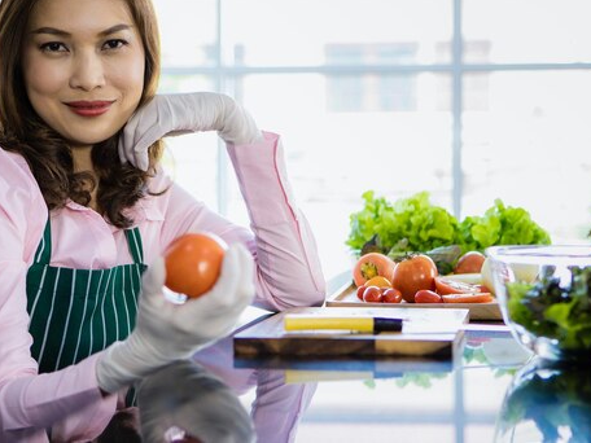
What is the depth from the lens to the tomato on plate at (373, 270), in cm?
225.6
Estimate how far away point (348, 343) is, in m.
1.509
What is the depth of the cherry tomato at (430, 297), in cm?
199.3
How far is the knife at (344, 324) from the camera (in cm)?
155.7
